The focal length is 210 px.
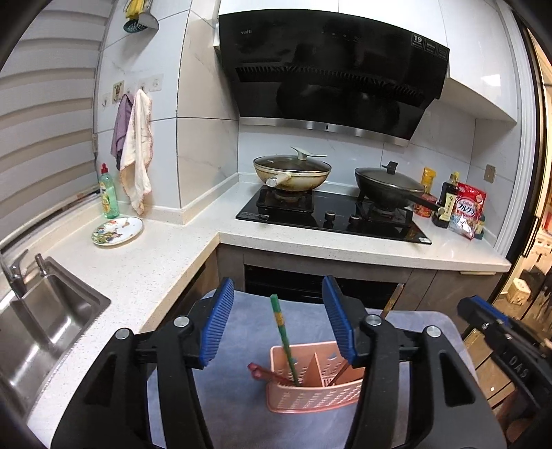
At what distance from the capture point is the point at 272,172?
756 millimetres

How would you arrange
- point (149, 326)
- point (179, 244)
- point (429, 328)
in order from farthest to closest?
1. point (179, 244)
2. point (149, 326)
3. point (429, 328)

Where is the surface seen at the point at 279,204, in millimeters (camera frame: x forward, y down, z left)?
(864, -81, -10)

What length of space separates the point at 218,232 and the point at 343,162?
775 mm

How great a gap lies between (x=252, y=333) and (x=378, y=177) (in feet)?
2.271

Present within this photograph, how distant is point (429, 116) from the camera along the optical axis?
856 millimetres

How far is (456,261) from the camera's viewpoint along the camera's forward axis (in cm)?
56.9

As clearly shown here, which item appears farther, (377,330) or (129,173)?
(129,173)

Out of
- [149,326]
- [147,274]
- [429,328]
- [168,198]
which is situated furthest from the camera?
[168,198]

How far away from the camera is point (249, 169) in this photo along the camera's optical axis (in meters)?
1.185

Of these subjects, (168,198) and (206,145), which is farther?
(206,145)

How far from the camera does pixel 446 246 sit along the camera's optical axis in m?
0.663

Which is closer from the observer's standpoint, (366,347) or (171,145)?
(366,347)

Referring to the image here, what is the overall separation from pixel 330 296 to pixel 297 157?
0.822 meters

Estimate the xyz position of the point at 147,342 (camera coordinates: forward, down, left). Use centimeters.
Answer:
(6.4, 4.8, 5.2)

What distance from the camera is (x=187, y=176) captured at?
2.235 feet

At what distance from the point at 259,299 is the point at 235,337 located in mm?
126

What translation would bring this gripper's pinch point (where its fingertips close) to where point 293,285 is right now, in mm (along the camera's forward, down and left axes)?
(601, 181, -61)

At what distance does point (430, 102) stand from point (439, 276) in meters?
0.731

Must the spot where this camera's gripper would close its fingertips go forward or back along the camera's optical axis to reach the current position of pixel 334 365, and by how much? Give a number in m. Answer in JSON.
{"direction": "forward", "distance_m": 0.145}

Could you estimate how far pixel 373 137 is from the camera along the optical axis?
937 millimetres

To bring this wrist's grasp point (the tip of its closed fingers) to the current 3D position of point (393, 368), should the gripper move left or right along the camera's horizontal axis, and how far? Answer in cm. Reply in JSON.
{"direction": "right", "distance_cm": 3.7}

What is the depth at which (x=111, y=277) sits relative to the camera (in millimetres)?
407

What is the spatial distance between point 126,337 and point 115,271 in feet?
1.707

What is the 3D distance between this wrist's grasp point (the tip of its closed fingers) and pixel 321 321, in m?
0.379

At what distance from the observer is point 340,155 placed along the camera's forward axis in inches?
41.85

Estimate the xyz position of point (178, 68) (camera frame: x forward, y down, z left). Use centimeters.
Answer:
(46.7, -47.5, 30.0)
